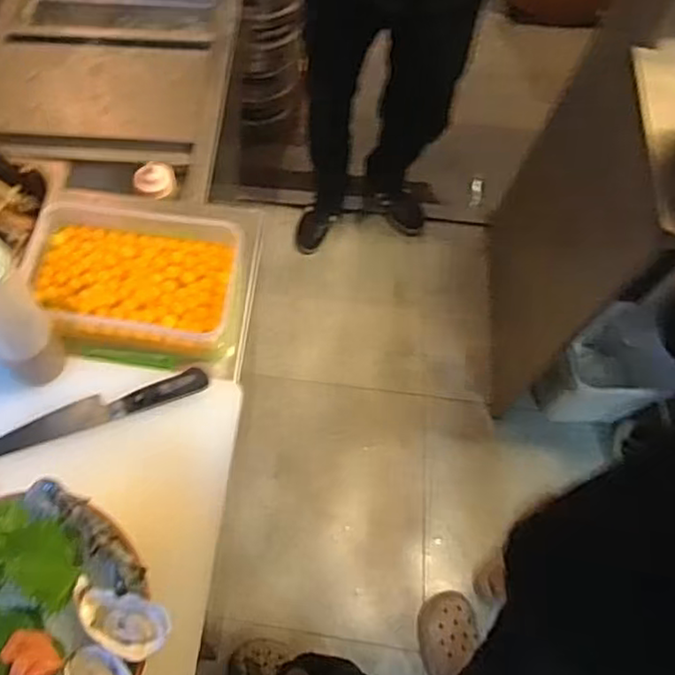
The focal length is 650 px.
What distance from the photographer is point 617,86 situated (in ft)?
5.029

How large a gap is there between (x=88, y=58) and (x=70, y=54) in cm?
4.4

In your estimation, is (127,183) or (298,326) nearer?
(127,183)

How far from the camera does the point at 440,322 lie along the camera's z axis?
1961 mm

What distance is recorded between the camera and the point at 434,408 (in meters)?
1.833

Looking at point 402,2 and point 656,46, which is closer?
point 656,46

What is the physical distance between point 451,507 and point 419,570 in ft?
0.578

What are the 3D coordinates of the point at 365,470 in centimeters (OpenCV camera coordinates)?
(5.7, 35.2, 179.2)

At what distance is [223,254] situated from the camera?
2.656 feet

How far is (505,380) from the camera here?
1.898m

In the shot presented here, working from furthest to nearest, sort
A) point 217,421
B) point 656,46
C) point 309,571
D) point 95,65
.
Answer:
point 309,571, point 656,46, point 95,65, point 217,421

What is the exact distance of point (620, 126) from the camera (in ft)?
5.087

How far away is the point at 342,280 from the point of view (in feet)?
6.629

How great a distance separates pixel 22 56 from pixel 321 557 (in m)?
1.350

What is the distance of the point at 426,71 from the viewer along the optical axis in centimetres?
161.9

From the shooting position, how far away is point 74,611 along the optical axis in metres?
0.559

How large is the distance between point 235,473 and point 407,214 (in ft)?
3.381

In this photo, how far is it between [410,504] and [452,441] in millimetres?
202

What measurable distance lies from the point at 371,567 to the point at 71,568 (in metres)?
1.203

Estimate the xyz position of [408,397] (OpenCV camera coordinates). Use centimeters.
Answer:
(17.1, 16.1, 184.7)

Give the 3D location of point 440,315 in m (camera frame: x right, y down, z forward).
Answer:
(0.272, -0.066, 1.977)

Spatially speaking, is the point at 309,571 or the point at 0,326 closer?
the point at 0,326

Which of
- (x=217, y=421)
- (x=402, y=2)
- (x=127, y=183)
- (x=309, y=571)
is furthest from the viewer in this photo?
(x=309, y=571)
